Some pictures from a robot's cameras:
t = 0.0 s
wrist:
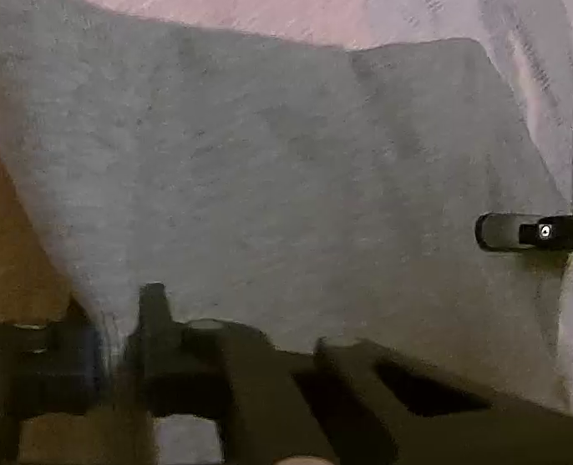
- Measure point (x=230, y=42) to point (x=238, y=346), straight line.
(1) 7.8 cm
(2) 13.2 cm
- 2
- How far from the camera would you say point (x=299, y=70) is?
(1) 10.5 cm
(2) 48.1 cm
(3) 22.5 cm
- 3
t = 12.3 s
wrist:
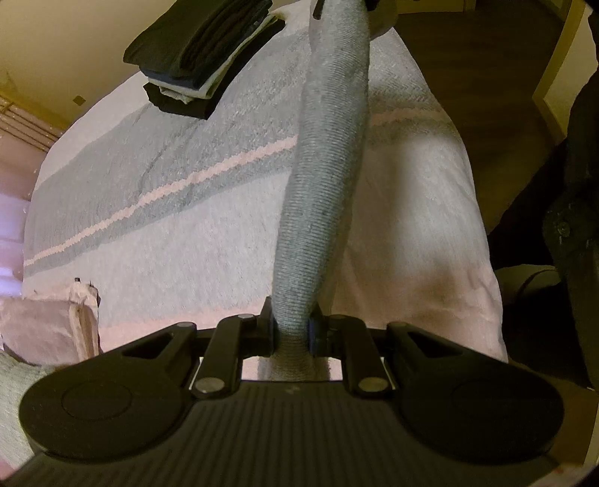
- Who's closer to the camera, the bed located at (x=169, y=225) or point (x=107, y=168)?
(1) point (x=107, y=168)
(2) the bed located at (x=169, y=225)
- 2
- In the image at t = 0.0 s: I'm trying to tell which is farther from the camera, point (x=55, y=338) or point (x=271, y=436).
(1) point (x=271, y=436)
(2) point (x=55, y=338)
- 2
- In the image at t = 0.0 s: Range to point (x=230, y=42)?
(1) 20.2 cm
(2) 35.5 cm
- 1
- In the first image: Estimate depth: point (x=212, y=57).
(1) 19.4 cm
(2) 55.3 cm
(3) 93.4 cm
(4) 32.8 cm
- 1
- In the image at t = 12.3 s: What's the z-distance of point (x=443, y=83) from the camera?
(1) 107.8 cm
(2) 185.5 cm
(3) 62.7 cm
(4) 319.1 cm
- 1
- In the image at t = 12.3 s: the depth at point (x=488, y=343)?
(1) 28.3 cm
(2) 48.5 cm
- 1
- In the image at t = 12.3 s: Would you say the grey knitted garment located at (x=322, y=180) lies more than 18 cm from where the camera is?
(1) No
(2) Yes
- 1
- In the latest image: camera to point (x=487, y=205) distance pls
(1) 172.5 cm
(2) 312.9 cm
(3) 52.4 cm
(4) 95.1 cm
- 4
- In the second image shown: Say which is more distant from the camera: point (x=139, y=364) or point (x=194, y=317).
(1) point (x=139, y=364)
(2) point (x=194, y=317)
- 2
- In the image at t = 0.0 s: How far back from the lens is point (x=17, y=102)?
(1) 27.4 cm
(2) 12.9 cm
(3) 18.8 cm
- 2
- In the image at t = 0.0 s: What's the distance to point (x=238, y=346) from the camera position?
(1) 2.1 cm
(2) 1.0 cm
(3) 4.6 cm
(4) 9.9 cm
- 4
